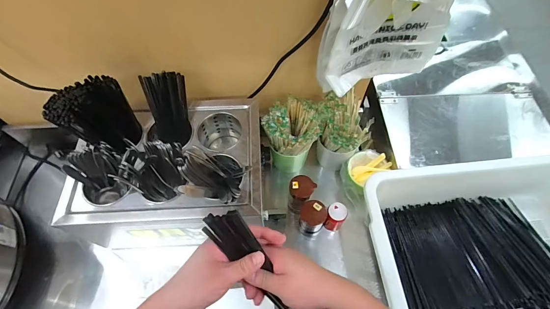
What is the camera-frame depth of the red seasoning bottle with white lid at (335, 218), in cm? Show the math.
Opposite edges: (339, 202), (333, 231)
Actual size across the line of sight ~ 7.4 cm
Size in pixels = sqrt((339 - 333)**2 + (231 - 202)**2) = 30 px
Focal length ~ 300 px
Distance = focal length * actual size / size in pixels = 300 * 7.4 / 30 = 74.0 cm
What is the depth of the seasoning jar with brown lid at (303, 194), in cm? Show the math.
Opposite edges: (309, 177), (288, 210)
Actual size across the line of sight ~ 9.8 cm
Size in pixels = sqrt((309 - 288)**2 + (210 - 177)**2) = 39 px
Distance = focal length * actual size / size in pixels = 300 * 9.8 / 39 = 75.4 cm
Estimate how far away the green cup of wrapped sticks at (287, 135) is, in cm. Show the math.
Opposite edges: (290, 96), (291, 173)
Actual size across the line of sight ~ 20.1 cm
Size in pixels = sqrt((291 - 290)**2 + (173 - 96)**2) = 77 px
Distance = focal length * actual size / size in pixels = 300 * 20.1 / 77 = 78.3 cm
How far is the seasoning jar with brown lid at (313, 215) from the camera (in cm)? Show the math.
Opposite edges: (311, 199), (311, 235)
Actual size across the line of sight ~ 8.8 cm
Size in pixels = 235 - 199 = 36 px
Distance = focal length * actual size / size in pixels = 300 * 8.8 / 36 = 73.3 cm
